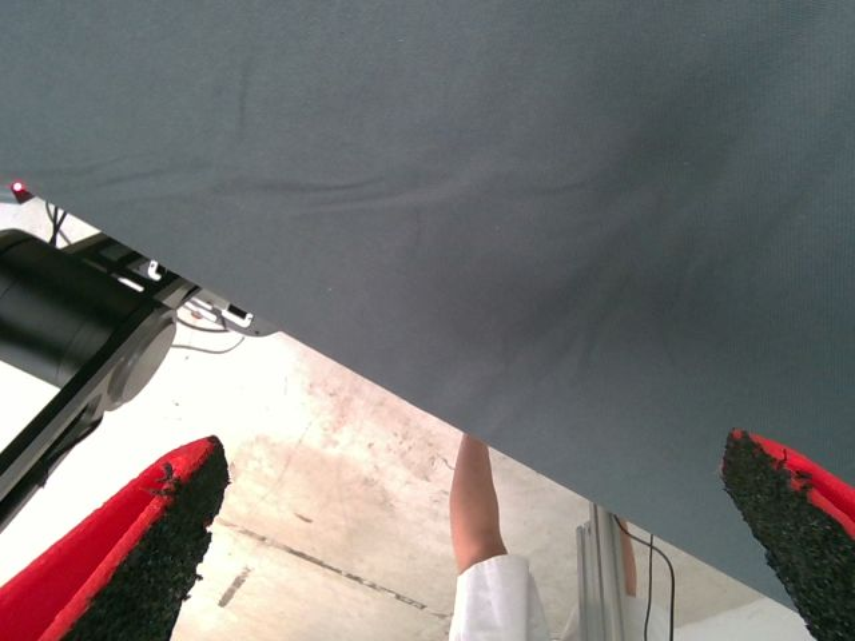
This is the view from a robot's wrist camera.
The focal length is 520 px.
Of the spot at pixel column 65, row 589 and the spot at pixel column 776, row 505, the spot at pixel column 776, row 505 is lower.
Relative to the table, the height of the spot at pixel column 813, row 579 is 13.4 cm.
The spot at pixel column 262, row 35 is 0.0 cm above the table.
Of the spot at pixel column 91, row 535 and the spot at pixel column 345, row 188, the spot at pixel column 345, row 188 is lower.
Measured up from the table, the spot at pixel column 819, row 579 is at 13.5 cm.
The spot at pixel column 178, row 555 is 14.5 cm above the table.
